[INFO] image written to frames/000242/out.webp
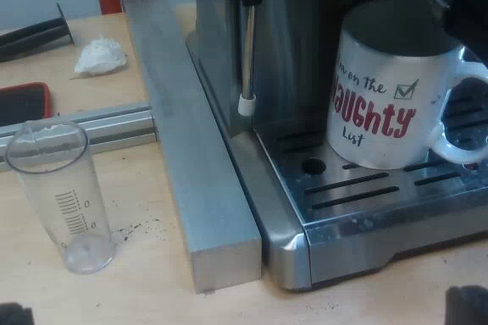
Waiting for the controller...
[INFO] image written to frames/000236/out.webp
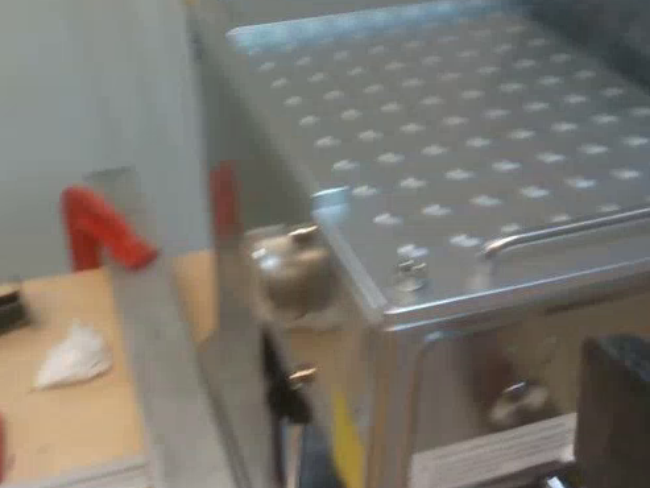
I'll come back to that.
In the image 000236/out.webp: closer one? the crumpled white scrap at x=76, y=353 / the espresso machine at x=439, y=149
The espresso machine sits closer.
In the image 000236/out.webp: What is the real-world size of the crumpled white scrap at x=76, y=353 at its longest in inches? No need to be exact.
Roughly 2 inches at its longest.
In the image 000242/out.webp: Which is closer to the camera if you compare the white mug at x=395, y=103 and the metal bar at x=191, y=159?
The white mug is closest.
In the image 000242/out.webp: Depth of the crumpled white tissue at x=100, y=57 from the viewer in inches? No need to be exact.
Approximately 22 inches.
